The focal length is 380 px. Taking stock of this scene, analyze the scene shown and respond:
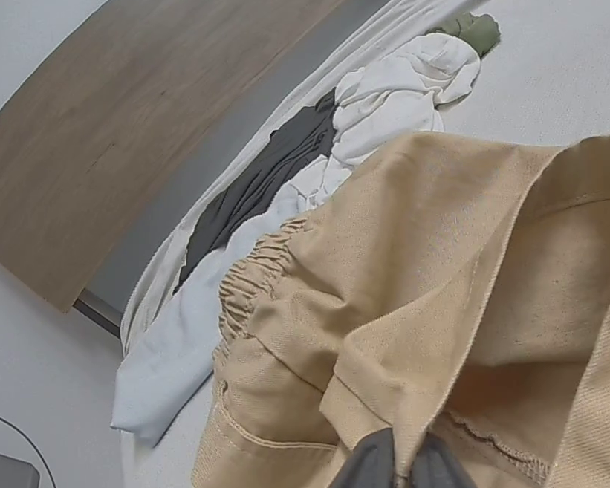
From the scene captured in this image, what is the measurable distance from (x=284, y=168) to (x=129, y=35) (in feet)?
2.159

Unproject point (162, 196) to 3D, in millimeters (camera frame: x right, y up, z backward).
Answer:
(-345, 111, -925)

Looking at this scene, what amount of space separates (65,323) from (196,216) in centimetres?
52.1

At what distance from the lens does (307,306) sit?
150 mm

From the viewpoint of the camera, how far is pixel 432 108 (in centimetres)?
31.2

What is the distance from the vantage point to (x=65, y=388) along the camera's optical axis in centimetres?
90.6

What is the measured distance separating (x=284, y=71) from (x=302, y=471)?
0.995 meters

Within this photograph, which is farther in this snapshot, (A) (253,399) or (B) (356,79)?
(B) (356,79)

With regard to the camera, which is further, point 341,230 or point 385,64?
point 385,64

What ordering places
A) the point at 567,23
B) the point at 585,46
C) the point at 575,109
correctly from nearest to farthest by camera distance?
the point at 575,109
the point at 585,46
the point at 567,23

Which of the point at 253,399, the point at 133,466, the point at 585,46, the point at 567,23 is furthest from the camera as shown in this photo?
the point at 133,466

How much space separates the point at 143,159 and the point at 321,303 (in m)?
0.824

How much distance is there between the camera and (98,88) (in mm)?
802

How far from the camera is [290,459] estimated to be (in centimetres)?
13.9

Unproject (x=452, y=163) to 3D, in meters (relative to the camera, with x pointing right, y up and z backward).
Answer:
(0.070, 0.040, -0.174)

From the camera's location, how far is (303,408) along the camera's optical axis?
142 mm

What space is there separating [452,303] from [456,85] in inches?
11.03

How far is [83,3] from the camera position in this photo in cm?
81.7

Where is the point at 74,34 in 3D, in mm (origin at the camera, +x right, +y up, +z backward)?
(-542, 455, -768)

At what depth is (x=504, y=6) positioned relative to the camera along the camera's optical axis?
37.5cm

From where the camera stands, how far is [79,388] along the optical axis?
0.928m

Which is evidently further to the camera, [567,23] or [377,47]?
[377,47]

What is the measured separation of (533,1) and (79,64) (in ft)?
2.925
